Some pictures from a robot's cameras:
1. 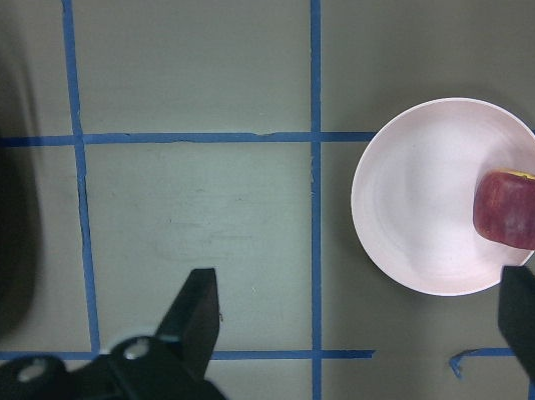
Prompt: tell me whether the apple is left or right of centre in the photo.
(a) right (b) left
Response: a

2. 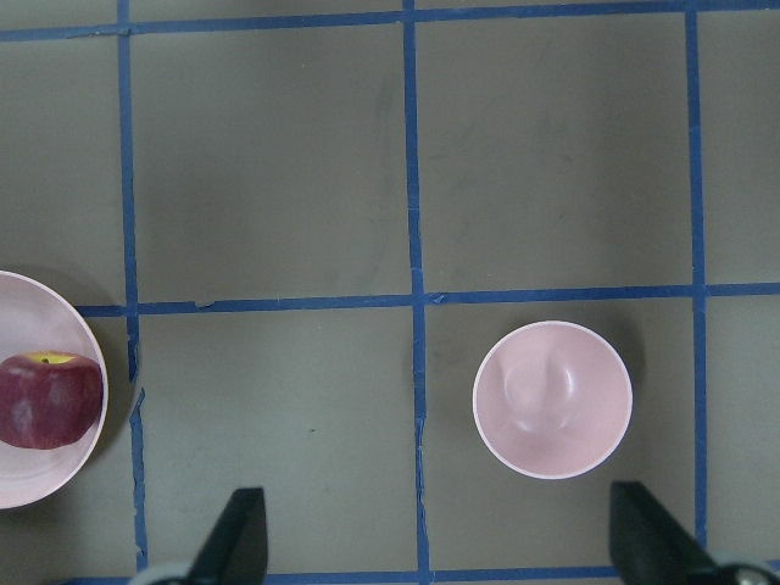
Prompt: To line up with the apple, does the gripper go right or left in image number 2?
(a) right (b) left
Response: b

